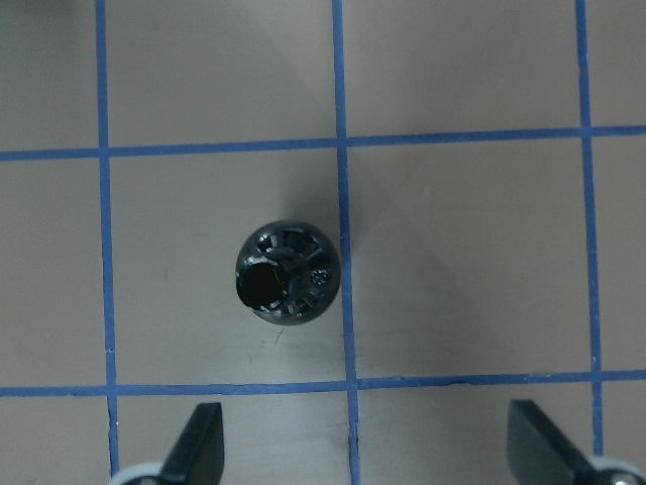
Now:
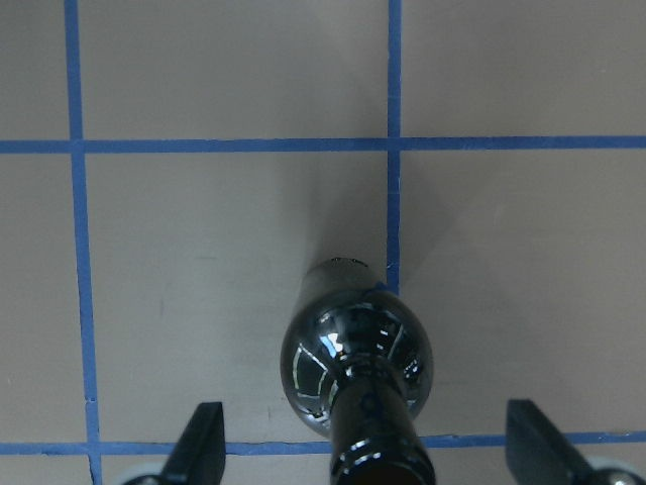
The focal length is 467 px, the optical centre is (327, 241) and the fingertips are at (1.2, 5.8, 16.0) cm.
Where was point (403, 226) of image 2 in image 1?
[351, 206]
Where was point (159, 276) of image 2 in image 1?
[164, 250]
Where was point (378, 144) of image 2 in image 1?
[329, 143]
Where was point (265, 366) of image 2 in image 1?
[246, 320]
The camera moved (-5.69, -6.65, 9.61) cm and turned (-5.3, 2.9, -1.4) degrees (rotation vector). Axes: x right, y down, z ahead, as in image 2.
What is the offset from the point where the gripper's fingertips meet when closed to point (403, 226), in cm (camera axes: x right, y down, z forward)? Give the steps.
In image 1: (351, 206)
Lens distortion: small
With the camera's turn undone = (351, 206) rotated by (5.3, -2.9, 1.4) degrees = (329, 163)
Disparity in x = 329 − 403 = -74 px
Pixels from centre = 329 − 327 = 2 px
Depth = (focal length × move right − pixels from centre × move ahead) / disparity = (467 × (-5.69) − 2 × 9.61) / (-74) = (-2657.23 − 19.22) / (-74) = -2676.45 / (-74) = 36.2 cm
Right of the camera = (x − centre x) × depth / focal length = (403 − 327) × 36.2 / 467 = 5.9 cm
Down from the camera = (y − centre y) × depth / focal length = (226 − 241) × 36.2 / 467 = -1.2 cm
Offset = (right, down, depth) − fingertips = (5.9, -1.2, 36.2) − (1.2, 5.8, 16.0) = (4.7, -7.0, 20.2) cm
If I closed now, would that point be between the fingertips? no
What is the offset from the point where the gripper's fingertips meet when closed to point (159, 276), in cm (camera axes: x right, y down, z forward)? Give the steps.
In image 1: (164, 250)
Lens distortion: small
With the camera's turn undone = (164, 250) rotated by (5.3, -2.9, 1.4) degrees = (137, 202)
Disparity in y = 202 − 276 = -74 px
Pixels from centre = 202 − 241 = -39 px
Depth = (focal length × move down − pixels from centre × move ahead) / disparity = (467 × (-6.65) − (-39) × 9.61) / (-74) = (-3105.55 − (-374.79)) / (-74) = -2730.76 / (-74) = 36.9 cm
Right of the camera = (x − centre x) × depth / focal length = (159 − 327) × 36.9 / 467 = -13.3 cm
Down from the camera = (y − centre y) × depth / focal length = (276 − 241) × 36.9 / 467 = 2.8 cm
Offset = (right, down, depth) − fingertips = (-13.3, 2.8, 36.9) − (1.2, 5.8, 16.0) = (-14.5, -3.0, 20.9) cm
If I closed now, would that point be between the fingertips? no
